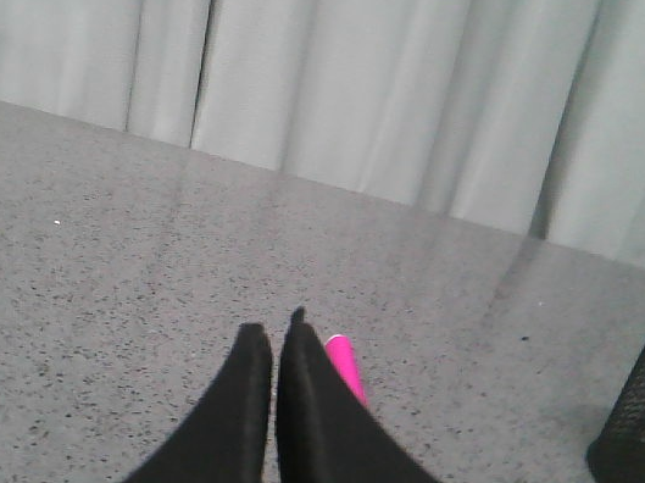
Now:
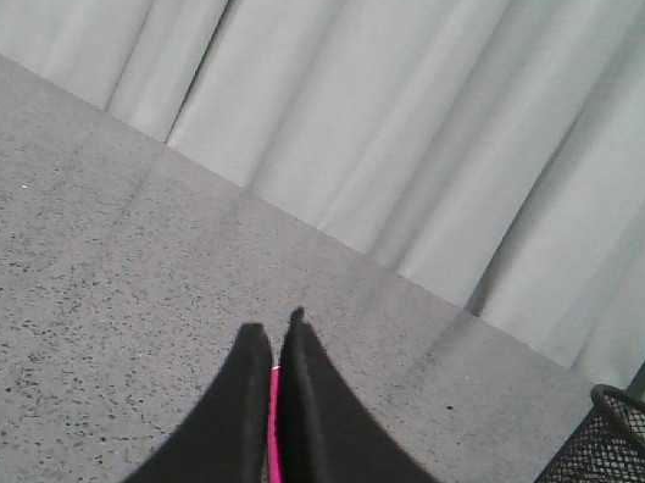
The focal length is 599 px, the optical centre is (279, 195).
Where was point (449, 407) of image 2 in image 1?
[524, 338]
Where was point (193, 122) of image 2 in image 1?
[210, 120]
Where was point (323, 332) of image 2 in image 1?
[378, 294]
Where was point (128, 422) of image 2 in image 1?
hidden
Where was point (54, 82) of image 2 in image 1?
[71, 117]
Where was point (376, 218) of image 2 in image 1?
[414, 168]
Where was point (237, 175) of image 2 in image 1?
[266, 159]
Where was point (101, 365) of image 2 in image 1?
[157, 373]
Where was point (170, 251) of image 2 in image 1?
[209, 250]
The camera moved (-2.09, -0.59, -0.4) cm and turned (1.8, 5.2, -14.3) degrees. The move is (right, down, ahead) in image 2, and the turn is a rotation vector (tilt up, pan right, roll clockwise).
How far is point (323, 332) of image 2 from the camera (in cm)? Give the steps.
Match in image 1: (378, 294)
Lens distortion: small
Without the rotation = (378, 294) rotated by (-1.8, -5.2, 14.3) degrees = (294, 327)
Disparity in x = 294 − 323 = -29 px
Pixels from centre = 294 − 279 = 15 px
Depth = (focal length × move right − pixels from centre × move ahead) / disparity = (599 × (-2.09) − 15 × (-0.4)) / (-29) = (-1251.91 − (-6)) / (-29) = -1245.91 / (-29) = 43.0 cm
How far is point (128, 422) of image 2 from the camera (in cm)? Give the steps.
Match in image 1: hidden, so can't triangulate
Depth by eye ≈ 25.1 cm
